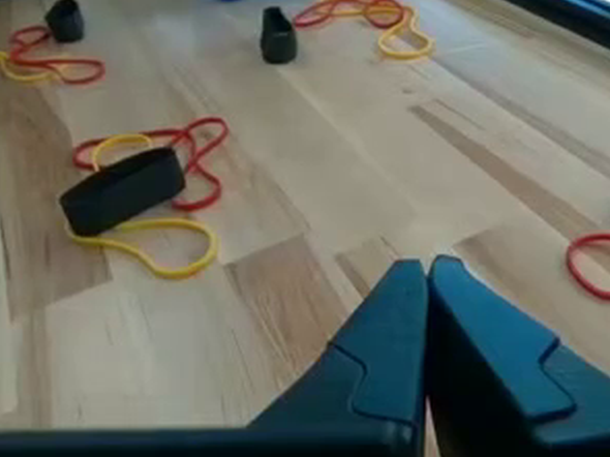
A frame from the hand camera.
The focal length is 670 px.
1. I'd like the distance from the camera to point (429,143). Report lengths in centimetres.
35.0 centimetres
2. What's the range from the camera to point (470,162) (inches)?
13.1 inches
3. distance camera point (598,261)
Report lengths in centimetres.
26.6 centimetres
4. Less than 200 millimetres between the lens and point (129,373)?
No
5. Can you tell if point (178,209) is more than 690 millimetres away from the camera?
No
